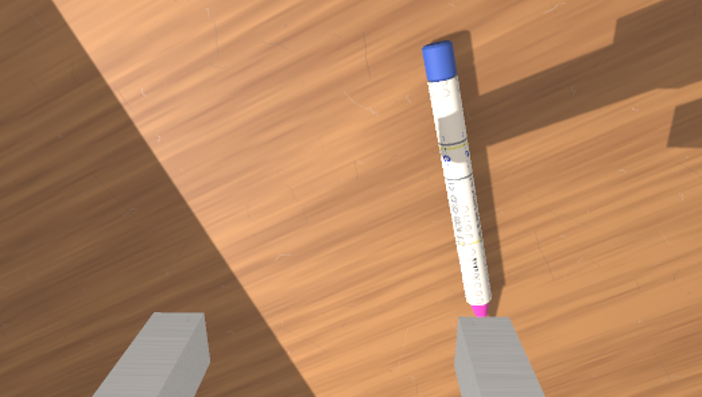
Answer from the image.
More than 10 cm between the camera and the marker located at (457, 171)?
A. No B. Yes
B
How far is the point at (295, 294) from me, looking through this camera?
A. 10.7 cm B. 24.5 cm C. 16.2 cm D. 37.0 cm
B
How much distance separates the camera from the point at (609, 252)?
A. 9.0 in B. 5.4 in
A
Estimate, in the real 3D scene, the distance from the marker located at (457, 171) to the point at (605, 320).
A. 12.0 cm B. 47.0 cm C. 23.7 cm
A
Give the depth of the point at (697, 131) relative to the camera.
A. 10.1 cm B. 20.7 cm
B
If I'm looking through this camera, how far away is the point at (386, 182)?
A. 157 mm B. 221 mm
B
